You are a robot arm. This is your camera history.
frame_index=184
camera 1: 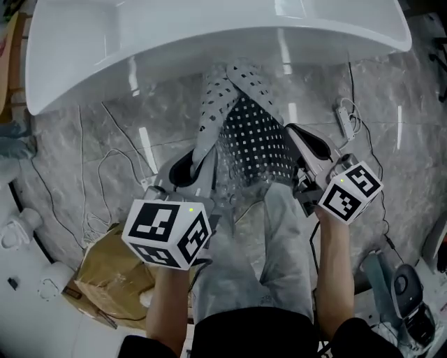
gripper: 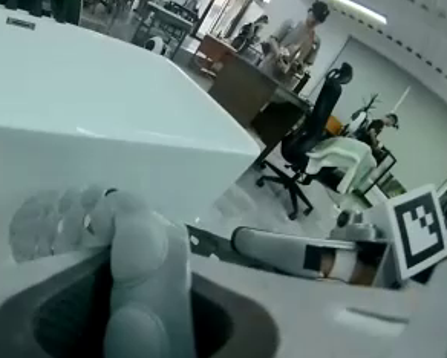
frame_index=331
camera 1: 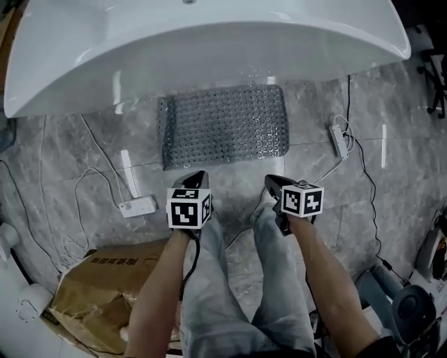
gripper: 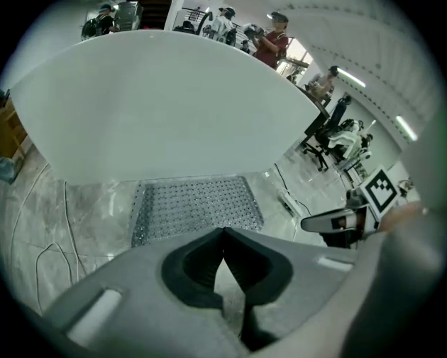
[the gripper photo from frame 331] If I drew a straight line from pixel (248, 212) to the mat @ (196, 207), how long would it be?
278 millimeters
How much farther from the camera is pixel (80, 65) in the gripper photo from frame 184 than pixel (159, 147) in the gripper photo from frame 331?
354 millimeters
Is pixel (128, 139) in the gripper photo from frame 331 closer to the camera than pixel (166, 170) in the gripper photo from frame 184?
Yes
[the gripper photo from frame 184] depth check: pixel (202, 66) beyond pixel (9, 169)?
Yes
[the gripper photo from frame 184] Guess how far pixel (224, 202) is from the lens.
1551 millimeters
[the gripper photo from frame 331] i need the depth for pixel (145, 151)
344 millimeters
